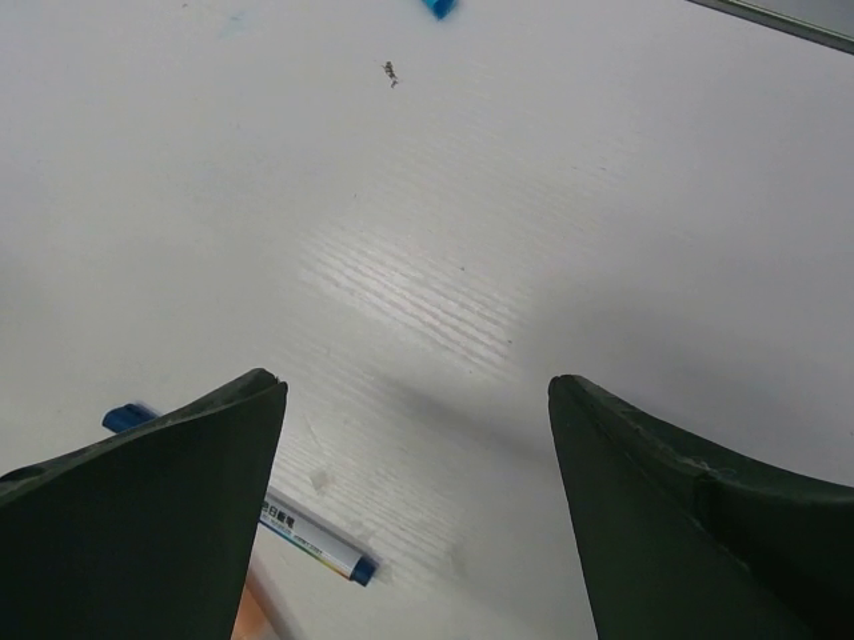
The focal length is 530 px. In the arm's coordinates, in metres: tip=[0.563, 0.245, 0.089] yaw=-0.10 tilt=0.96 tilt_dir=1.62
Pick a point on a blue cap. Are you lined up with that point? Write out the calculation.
Blue cap: pixel (366, 567)
Going straight down, the gripper lands at: (450, 374)
Error right in the picture ≈ -0.034 m
Error up in the picture ≈ -0.079 m
Picture right, in the arm's axes = (cos(yaw), sin(yaw)) = (cos(-0.10), sin(-0.10)) = (0.995, -0.100)
Picture up, in the arm's axes = (-sin(yaw), cos(yaw)) = (0.100, 0.995)
Move = error right * picture right + error up * picture up = -0.034 * (0.995, -0.100) + (-0.079) * (0.100, 0.995) = (-0.042, -0.075) m
Target = tip + move = (0.563, 0.245) + (-0.042, -0.075) = (0.521, 0.170) m
Length of the move = sqrt((-0.042)^2 + (-0.075)^2) = 0.086 m
Lined up (within 0.02 m)? 0.086 >= 0.02, so no
